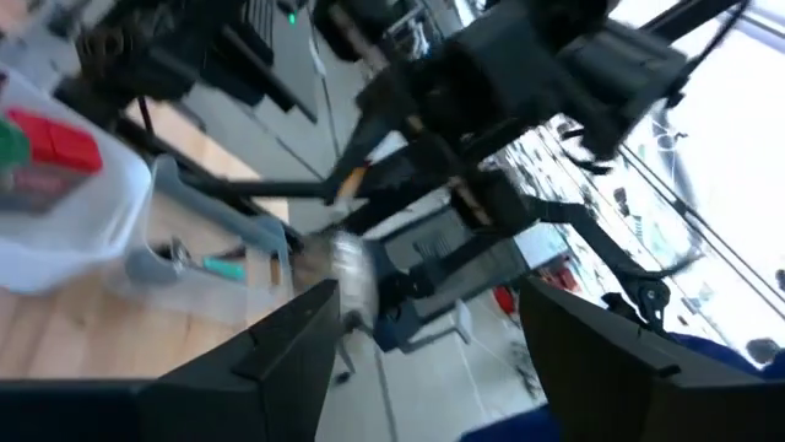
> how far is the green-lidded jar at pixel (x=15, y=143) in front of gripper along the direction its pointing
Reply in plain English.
Only counting the approach direction, the green-lidded jar at pixel (x=15, y=143) is forward of the fingertip plane by 172 mm.
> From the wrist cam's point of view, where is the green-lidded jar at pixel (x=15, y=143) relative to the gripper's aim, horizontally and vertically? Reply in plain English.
To line the gripper up with the green-lidded jar at pixel (x=15, y=143), it should move 269 mm to the left and 16 mm up.
